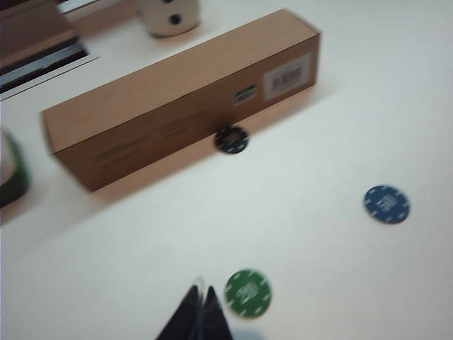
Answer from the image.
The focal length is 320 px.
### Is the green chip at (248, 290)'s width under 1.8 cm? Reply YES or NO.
NO

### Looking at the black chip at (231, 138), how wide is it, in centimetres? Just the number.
3.6

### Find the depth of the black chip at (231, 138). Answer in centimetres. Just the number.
35.6

